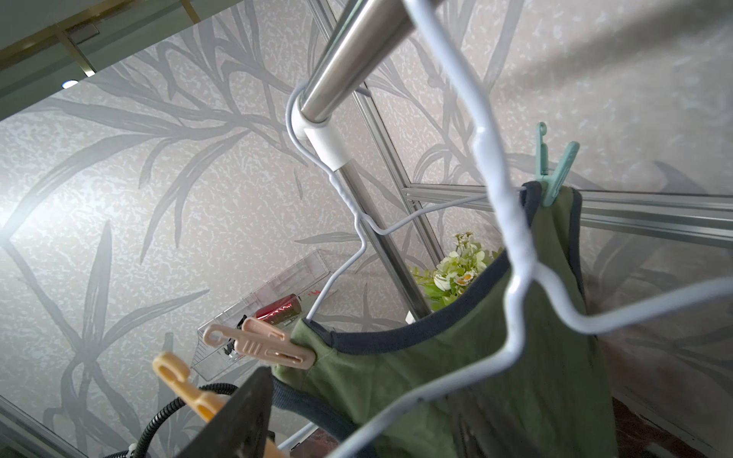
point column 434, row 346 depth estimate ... 9 inches
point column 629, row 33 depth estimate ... 9 inches
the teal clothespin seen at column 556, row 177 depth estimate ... 9 inches
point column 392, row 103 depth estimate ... 23 inches
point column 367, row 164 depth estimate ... 28 inches
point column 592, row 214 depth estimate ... 12 inches
